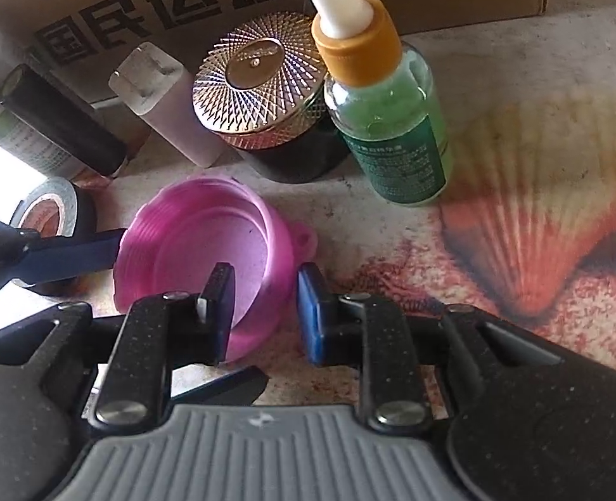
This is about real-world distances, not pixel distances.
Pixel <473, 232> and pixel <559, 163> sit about 0.04 m from each other.
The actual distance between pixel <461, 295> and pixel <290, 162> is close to 0.08 m.
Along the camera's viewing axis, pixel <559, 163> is 0.16 m out.
